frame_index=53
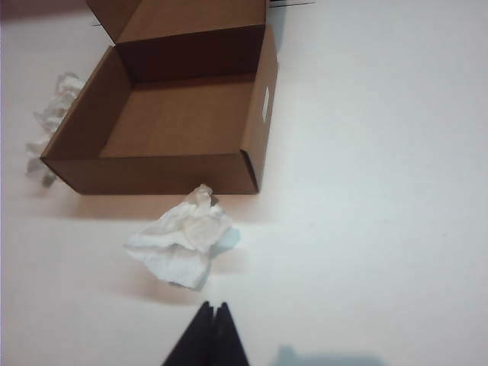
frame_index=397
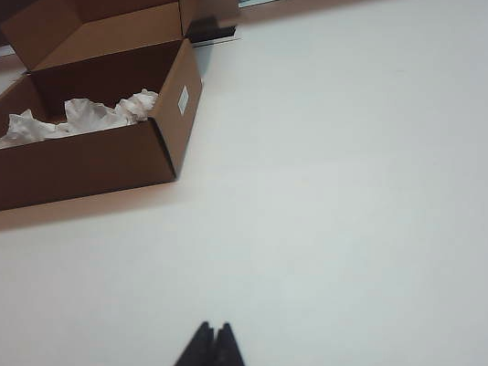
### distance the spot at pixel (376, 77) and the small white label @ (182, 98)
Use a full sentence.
The straight-line distance between the spot at pixel (376, 77) and the small white label @ (182, 98) is 19.8 centimetres.

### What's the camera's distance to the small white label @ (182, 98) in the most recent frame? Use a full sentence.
By my estimate, the small white label @ (182, 98) in the most recent frame is 40.7 centimetres from the camera.

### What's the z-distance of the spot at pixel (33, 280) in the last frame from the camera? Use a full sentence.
The distance from the camera to the spot at pixel (33, 280) in the last frame is 30.5 centimetres.

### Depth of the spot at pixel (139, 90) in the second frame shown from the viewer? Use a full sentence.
The spot at pixel (139, 90) in the second frame shown lies at roughly 50.4 centimetres from the camera.

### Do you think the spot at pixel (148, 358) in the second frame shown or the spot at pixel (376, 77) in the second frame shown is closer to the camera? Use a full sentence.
Comparing how far the spot at pixel (148, 358) in the second frame shown and the spot at pixel (376, 77) in the second frame shown are from the camera, the nearer is the spot at pixel (148, 358) in the second frame shown.

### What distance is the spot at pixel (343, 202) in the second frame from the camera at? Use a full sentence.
Relative to the camera, the spot at pixel (343, 202) in the second frame sits at a depth of 29.2 centimetres.

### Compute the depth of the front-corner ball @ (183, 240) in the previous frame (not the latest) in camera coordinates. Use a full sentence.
The camera is separated from the front-corner ball @ (183, 240) in the previous frame (not the latest) by 29.0 centimetres.

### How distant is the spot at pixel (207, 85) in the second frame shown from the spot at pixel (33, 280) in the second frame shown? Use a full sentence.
The spot at pixel (207, 85) in the second frame shown lies at a distance from the spot at pixel (33, 280) in the second frame shown of about 29.5 centimetres.

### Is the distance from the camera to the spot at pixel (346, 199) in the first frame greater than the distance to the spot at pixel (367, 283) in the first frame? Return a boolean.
true

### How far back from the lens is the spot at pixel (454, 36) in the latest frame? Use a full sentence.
The spot at pixel (454, 36) in the latest frame lies at roughly 45.1 centimetres from the camera.

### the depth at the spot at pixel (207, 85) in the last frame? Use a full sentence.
The photo places the spot at pixel (207, 85) in the last frame at a depth of 50.5 centimetres.

